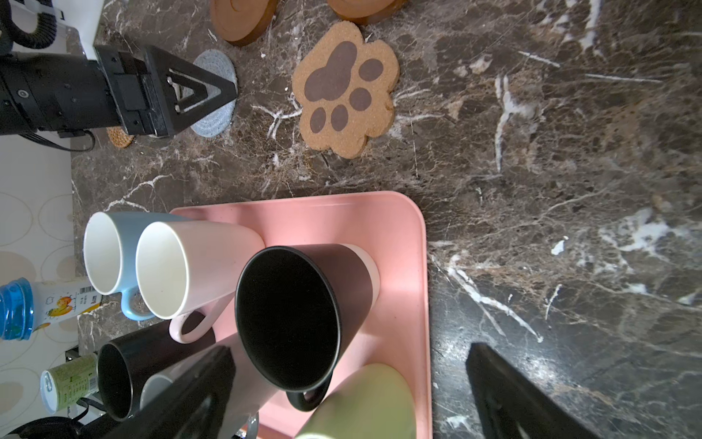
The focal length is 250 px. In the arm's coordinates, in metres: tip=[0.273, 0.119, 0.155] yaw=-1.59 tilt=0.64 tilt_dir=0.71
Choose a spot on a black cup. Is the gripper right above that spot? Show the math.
Black cup: pixel (303, 299)
Going straight down, the gripper lands at: (417, 277)
Gap right in the image: about -0.101 m
Gap up in the image: about -0.023 m
Image right, in the arm's axes = (cos(yaw), sin(yaw)) = (cos(-1.59), sin(-1.59)) = (-0.019, -1.000)
Image up, in the arm's axes = (-sin(yaw), cos(yaw)) = (1.000, -0.019)
Move = gap right * image right + gap up * image up = -0.101 * (-0.019, -1.000) + (-0.023) * (1.000, -0.019) = (-0.021, 0.101) m
Target = tip + move = (0.273, 0.119) + (-0.021, 0.101) = (0.252, 0.220) m
Distance to move = sqrt((-0.021)^2 + 0.101^2) = 0.103 m
Lined up (within 0.02 m)? 0.103 >= 0.02, so no
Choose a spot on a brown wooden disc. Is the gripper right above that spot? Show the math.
Brown wooden disc: pixel (240, 19)
Going straight down, the gripper lands at: (417, 277)
Gap right in the image: about -0.211 m
Gap up in the image: about 0.278 m
Image right, in the arm's axes = (cos(yaw), sin(yaw)) = (cos(-1.59), sin(-1.59)) = (-0.019, -1.000)
Image up, in the arm's axes = (-sin(yaw), cos(yaw)) = (1.000, -0.019)
Move = gap right * image right + gap up * image up = -0.211 * (-0.019, -1.000) + 0.278 * (1.000, -0.019) = (0.282, 0.206) m
Target = tip + move = (0.273, 0.119) + (0.282, 0.206) = (0.555, 0.325) m
Distance to move = sqrt(0.282^2 + 0.206^2) = 0.349 m
Lined up (within 0.02 m)? 0.349 >= 0.02, so no
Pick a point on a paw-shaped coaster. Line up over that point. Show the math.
Paw-shaped coaster: pixel (344, 77)
Going straight down, the gripper lands at: (417, 277)
Gap right in the image: about -0.071 m
Gap up in the image: about 0.182 m
Image right, in the arm's axes = (cos(yaw), sin(yaw)) = (cos(-1.59), sin(-1.59)) = (-0.019, -1.000)
Image up, in the arm's axes = (-sin(yaw), cos(yaw)) = (1.000, -0.019)
Move = gap right * image right + gap up * image up = -0.071 * (-0.019, -1.000) + 0.182 * (1.000, -0.019) = (0.183, 0.068) m
Target = tip + move = (0.273, 0.119) + (0.183, 0.068) = (0.456, 0.187) m
Distance to move = sqrt(0.183^2 + 0.068^2) = 0.195 m
Already lined up (within 0.02 m)? 0.195 >= 0.02, so no
